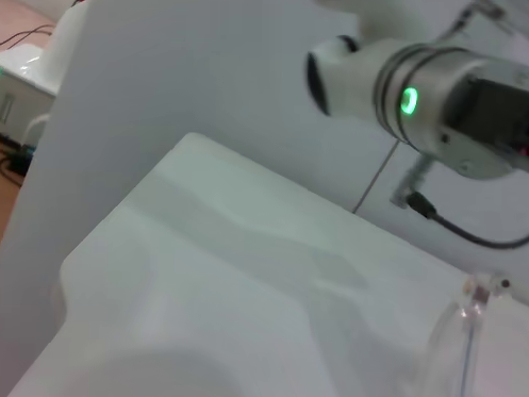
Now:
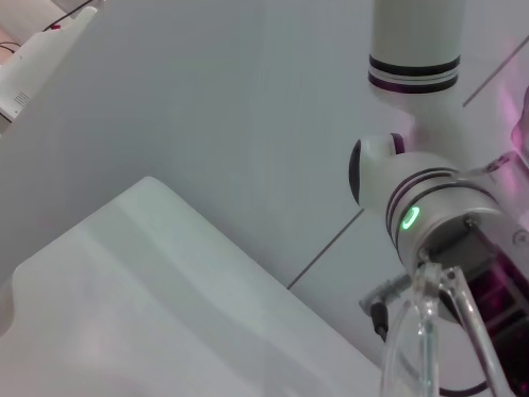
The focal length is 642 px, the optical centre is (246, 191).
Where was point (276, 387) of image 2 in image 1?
[350, 317]
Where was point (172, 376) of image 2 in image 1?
[237, 330]
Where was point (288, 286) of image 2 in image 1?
[353, 210]
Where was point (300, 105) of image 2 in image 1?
[324, 24]
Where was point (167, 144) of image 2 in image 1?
[200, 96]
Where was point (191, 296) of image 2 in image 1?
[248, 245]
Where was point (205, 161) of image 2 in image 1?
[242, 104]
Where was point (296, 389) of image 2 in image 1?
[372, 313]
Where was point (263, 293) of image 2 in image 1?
[326, 223]
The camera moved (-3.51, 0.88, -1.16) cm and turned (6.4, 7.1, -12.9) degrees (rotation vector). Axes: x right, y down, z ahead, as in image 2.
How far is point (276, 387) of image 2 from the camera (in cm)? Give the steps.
Same point in image 1: (350, 317)
Lens distortion: small
With the camera's turn undone = (350, 317) rotated by (-6.4, -7.1, 12.9) degrees = (233, 403)
Parallax in x = 233 - 276 = -43 px
Pixels from centre = 233 - 246 = -13 px
Depth = (focal length * move right - pixels from centre * move ahead) / parallax = (642 * (-3.51) - (-13) * (-1.16)) / (-43) = (-2253.42 - 15.08) / (-43) = -2268.5 / (-43) = 52.8 cm
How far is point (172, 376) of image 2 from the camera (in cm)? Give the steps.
Same point in image 1: (237, 330)
Lens distortion: small
With the camera's turn undone = (237, 330) rotated by (-6.4, -7.1, 12.9) degrees = (115, 394)
Parallax in x = 115 - 172 = -57 px
Pixels from centre = 115 - 246 = -131 px
Depth = (focal length * move right - pixels from centre * move ahead) / parallax = (642 * (-3.51) - (-131) * (-1.16)) / (-57) = (-2253.42 - 151.96) / (-57) = -2405.38 / (-57) = 42.2 cm
